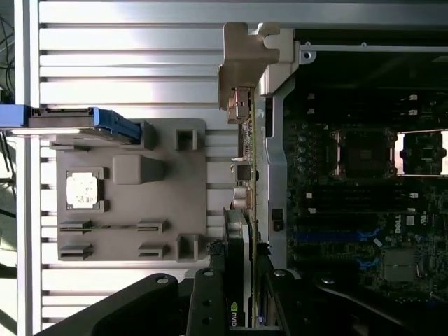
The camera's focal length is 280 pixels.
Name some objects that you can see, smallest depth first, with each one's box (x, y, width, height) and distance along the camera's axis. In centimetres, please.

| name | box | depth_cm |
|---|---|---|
| open computer chassis | [257, 30, 191, 279] | 38.9 |
| computer motherboard | [284, 90, 164, 215] | 39.0 |

